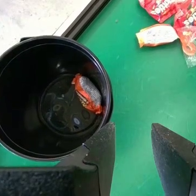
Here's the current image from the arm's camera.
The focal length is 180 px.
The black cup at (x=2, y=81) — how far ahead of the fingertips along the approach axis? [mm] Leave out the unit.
117

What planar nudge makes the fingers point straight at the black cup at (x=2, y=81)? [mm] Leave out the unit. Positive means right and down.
(-156, -1)

